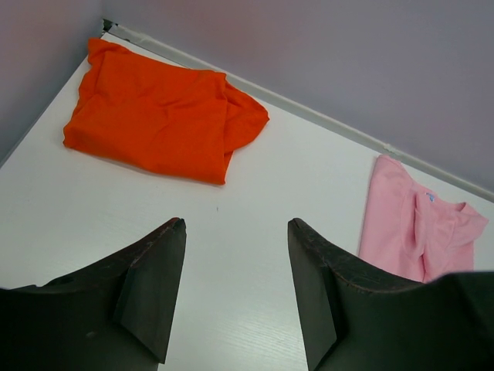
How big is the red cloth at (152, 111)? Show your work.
True size ≈ 27.3 cm
Endpoints: (78, 91), (251, 140)
Size in pixels = √((251 - 78)² + (140 - 91)²) = 180 px
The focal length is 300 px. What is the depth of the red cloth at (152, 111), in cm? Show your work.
Depth = focal length × true size / size in pixels = 300 × 27.3 / 180 = 45.5 cm
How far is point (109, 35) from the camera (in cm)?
54.0
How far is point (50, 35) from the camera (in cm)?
43.3
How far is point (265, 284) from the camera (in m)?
0.425
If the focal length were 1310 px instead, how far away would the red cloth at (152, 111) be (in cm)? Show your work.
Depth = focal length × true size / size in pixels = 1310 × 27.3 / 180 = 198.7 cm
